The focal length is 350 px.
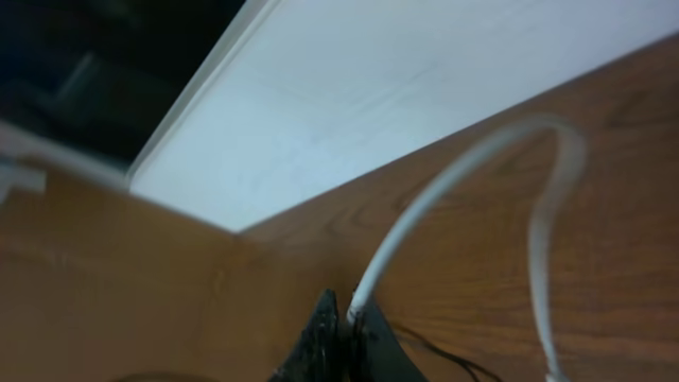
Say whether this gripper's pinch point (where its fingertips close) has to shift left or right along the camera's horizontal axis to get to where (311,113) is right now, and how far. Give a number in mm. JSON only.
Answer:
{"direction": "left", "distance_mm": 44}

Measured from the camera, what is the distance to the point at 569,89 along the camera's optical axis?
0.47 metres

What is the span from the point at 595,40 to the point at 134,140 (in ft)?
3.58

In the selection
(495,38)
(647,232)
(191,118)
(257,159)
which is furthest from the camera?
(257,159)

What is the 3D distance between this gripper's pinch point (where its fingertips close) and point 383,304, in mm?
492

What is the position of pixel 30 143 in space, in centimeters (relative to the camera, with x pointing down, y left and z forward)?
(-12.3, 82.3, 91.7)

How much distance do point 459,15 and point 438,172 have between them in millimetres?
245

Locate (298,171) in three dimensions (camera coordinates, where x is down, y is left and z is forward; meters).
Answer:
(-0.041, 0.085, 0.779)

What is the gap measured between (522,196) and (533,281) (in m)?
0.11

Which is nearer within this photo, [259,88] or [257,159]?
[259,88]

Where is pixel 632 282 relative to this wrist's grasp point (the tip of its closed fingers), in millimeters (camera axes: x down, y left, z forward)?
(56, -289, 237)

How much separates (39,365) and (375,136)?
3.037ft

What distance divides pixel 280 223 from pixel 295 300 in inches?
10.17

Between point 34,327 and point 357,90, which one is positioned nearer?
point 357,90

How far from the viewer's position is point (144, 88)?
104.9 cm

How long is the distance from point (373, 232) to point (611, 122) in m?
0.39

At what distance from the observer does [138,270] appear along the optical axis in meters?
0.97

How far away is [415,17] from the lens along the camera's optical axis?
1.427 ft

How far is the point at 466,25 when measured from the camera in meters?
0.43

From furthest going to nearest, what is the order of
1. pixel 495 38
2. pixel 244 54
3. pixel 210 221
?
pixel 210 221, pixel 244 54, pixel 495 38

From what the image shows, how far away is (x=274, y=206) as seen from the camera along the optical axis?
3.112 ft

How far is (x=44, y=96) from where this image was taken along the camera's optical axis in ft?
3.08

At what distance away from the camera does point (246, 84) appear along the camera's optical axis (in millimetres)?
574

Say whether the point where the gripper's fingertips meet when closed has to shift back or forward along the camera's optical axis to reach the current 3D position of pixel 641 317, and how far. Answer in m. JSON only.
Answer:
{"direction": "forward", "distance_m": 0.223}

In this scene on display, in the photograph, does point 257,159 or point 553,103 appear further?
point 257,159

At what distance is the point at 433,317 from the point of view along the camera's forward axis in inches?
18.89

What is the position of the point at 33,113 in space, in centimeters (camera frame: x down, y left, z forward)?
(-20.8, 82.3, 92.6)
